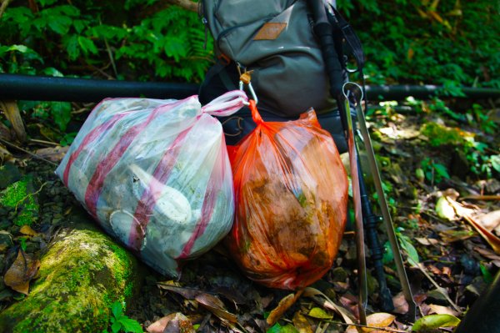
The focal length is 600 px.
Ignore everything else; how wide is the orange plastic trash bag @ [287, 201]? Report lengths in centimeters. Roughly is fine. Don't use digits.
Twenty centimetres
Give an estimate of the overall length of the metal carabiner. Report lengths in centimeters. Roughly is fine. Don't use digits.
Nine centimetres
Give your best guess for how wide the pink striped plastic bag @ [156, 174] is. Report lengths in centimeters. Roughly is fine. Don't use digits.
Thirty-three centimetres
